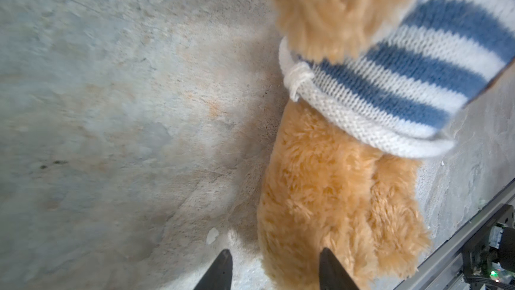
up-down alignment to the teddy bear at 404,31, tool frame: up 9.0cm
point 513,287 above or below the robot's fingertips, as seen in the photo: below
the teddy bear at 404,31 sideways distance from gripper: right 4.5cm
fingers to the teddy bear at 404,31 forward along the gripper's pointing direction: 1.5cm
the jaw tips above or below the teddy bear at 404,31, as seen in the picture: below
